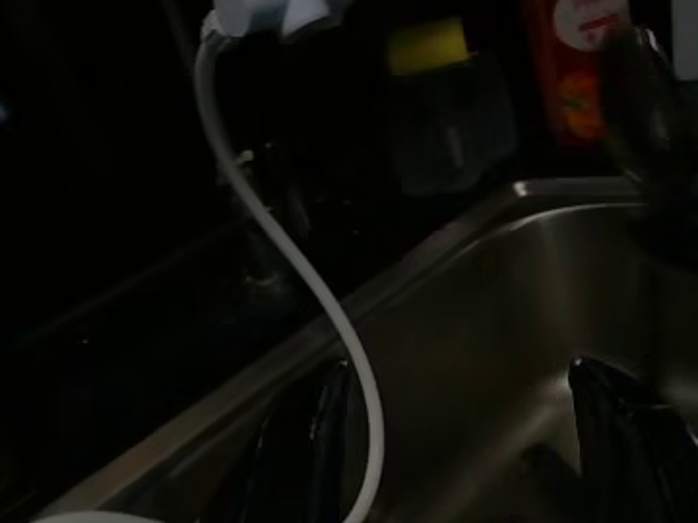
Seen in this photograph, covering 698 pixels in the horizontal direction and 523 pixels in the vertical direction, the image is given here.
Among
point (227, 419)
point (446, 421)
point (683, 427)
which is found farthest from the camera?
point (446, 421)

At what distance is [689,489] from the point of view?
7.4 centimetres

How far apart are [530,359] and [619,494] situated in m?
0.655

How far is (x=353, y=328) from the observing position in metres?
0.591

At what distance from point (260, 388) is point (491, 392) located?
24.5cm

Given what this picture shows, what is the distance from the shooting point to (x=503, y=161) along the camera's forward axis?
770mm

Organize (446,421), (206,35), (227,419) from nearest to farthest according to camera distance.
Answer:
(206,35) < (227,419) < (446,421)

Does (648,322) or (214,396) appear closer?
(214,396)

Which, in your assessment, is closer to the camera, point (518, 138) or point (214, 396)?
point (214, 396)

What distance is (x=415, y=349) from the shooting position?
2.079 feet

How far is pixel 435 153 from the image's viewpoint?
0.725m

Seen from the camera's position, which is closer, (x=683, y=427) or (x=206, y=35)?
(x=683, y=427)

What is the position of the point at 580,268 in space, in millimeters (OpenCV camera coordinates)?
(212, 7, 698)

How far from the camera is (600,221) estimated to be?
26.65 inches

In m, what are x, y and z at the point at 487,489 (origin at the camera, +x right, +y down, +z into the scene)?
(0.119, 0.197, 0.651)

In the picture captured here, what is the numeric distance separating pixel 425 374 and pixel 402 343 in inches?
1.57

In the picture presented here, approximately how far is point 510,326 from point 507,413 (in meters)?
0.081

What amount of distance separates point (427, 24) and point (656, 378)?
38.5 cm

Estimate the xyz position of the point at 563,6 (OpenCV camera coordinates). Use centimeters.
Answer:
(19.3, -22.9, 69.4)

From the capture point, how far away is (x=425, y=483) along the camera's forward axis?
64.1cm

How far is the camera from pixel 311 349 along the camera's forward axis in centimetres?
57.3

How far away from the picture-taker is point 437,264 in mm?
651

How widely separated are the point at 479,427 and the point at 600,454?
2.009 feet
